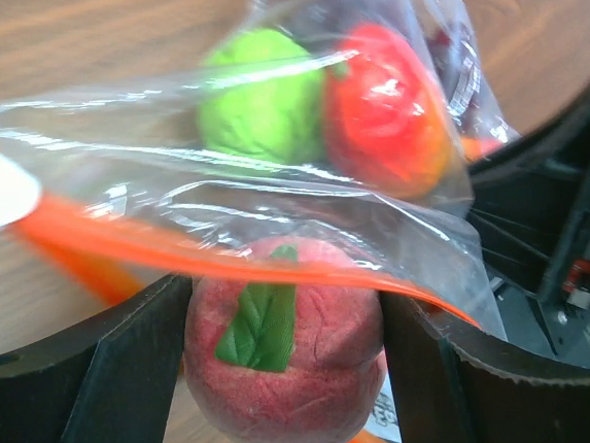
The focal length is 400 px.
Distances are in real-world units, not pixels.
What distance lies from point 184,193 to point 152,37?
85 mm

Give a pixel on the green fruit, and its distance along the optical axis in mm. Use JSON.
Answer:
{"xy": [254, 105], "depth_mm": 185}

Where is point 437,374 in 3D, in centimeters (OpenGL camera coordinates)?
(3.0, -3.3, -8.4)

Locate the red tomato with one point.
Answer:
[383, 110]

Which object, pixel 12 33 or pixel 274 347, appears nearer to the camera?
pixel 274 347

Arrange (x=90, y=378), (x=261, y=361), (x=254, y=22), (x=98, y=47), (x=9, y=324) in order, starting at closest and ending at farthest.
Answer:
1. (x=90, y=378)
2. (x=261, y=361)
3. (x=9, y=324)
4. (x=98, y=47)
5. (x=254, y=22)

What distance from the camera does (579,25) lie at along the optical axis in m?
0.410

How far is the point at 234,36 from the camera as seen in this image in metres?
0.230

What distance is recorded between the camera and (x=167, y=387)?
0.399 ft

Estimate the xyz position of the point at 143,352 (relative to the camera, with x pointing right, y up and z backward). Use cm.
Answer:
(-3.9, -3.4, -10.4)

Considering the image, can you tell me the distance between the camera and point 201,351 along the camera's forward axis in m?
0.116

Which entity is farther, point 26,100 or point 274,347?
point 26,100

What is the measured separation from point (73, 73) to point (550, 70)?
41.0 centimetres

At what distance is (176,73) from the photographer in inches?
8.39

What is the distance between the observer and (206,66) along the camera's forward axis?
0.221 metres

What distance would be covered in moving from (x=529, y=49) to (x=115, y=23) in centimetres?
35.8

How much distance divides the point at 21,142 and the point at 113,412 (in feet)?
0.477

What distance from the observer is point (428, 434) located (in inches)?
3.54

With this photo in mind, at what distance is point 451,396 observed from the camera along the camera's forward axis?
7.6 centimetres
